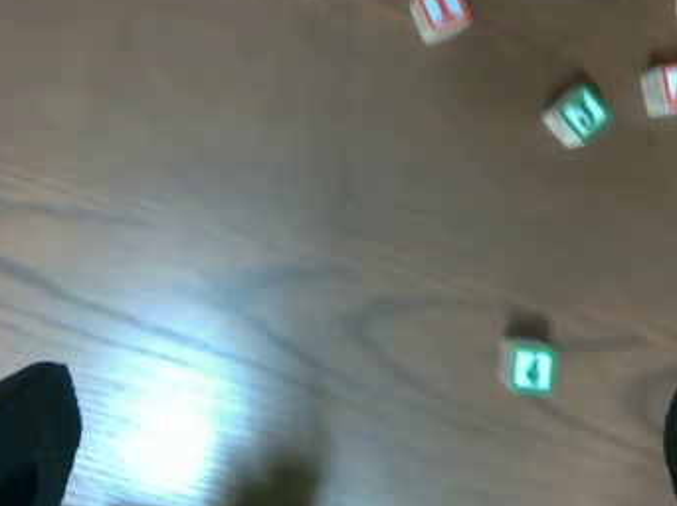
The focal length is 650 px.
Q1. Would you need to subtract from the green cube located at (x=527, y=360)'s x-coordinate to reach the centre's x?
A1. yes

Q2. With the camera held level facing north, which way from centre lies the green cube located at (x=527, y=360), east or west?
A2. east

